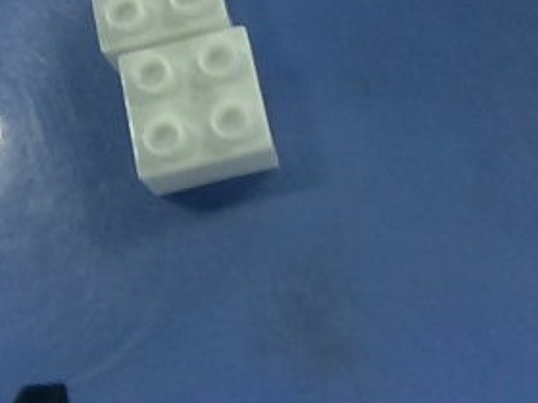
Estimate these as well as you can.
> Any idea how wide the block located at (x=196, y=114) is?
3 centimeters
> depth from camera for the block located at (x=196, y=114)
21 centimeters
